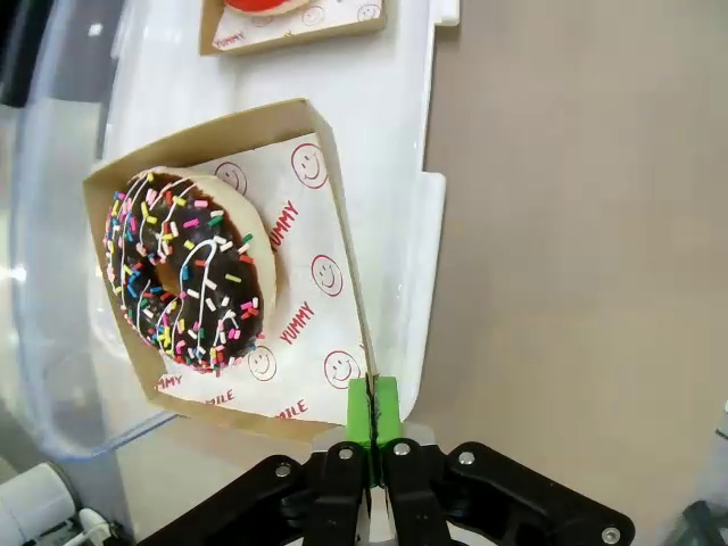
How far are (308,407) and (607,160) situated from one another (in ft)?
0.762

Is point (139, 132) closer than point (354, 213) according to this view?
No

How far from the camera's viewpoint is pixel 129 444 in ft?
1.245

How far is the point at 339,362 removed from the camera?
0.553 feet

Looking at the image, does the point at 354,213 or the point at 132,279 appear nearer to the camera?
the point at 132,279

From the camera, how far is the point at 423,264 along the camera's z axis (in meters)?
0.243

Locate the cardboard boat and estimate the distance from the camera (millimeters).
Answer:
[199, 137], 154 millimeters

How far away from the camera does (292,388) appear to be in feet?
0.593

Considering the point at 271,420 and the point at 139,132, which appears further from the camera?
the point at 139,132

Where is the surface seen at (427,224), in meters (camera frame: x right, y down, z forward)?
(0.038, -0.032, 0.239)

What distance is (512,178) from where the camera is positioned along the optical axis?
245mm

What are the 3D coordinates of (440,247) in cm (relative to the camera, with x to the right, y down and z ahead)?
(5.1, -2.0, 26.4)

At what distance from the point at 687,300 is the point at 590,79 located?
0.540 ft

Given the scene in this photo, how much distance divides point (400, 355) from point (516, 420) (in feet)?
0.322

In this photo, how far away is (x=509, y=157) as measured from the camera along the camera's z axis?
24.4cm

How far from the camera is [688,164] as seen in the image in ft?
0.687

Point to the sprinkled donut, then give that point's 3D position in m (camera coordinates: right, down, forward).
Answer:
[188,274], at (-0.068, -0.001, 0.150)

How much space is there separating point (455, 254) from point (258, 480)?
201 millimetres

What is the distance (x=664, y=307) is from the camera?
227mm
